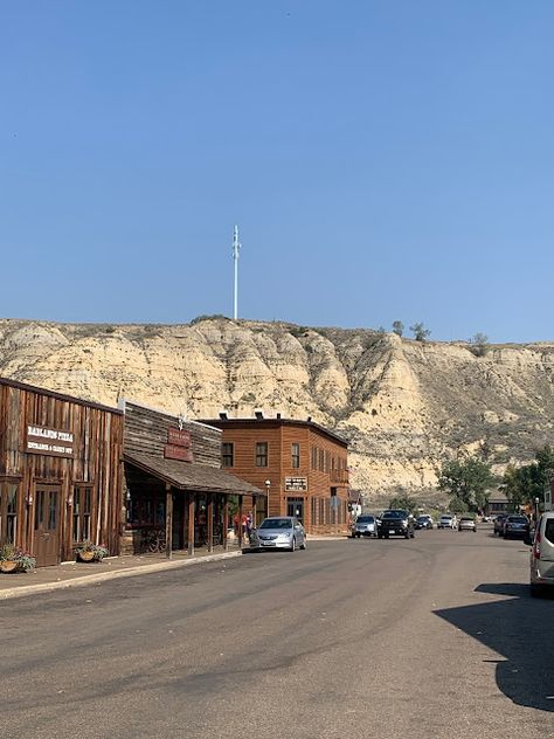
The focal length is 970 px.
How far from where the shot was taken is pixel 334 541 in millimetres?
55156

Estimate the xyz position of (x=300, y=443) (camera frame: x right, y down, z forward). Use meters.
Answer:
(1.63, 5.06, 66.31)

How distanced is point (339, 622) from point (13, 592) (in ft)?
26.6

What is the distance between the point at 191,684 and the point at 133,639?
3.72m

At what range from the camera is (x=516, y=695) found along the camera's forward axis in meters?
9.47

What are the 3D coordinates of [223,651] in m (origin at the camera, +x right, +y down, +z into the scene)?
(-0.66, 3.48, 12.01)

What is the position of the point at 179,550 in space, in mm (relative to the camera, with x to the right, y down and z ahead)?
(-4138, 7657, 41250)

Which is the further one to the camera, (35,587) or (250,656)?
(35,587)

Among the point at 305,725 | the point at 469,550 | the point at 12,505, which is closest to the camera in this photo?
the point at 305,725

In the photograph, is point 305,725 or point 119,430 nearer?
point 305,725

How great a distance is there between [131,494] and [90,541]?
15.2 ft

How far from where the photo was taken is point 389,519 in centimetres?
5856

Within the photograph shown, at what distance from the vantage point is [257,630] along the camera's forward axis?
46.5ft

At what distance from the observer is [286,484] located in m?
65.2

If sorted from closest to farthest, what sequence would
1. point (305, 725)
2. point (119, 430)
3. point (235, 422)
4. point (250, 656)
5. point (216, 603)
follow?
point (305, 725), point (250, 656), point (216, 603), point (119, 430), point (235, 422)

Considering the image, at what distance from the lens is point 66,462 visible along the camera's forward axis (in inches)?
1172

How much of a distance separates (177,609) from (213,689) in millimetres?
7997

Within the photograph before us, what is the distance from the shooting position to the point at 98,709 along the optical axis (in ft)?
28.1

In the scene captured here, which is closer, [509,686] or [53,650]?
[509,686]

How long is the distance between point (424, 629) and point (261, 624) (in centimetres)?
248

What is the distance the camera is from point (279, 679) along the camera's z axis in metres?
10.0

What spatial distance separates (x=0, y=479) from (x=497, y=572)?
14.1 m

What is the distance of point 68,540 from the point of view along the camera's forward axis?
29.8 m
